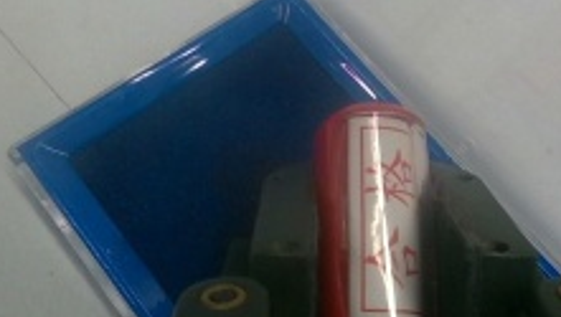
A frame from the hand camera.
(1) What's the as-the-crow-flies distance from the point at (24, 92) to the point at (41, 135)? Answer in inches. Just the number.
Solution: 1.2
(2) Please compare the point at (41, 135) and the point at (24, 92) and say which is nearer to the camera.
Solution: point at (41, 135)
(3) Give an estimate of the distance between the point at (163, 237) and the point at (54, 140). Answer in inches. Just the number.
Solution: 1.4
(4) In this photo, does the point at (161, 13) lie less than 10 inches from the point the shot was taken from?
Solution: yes
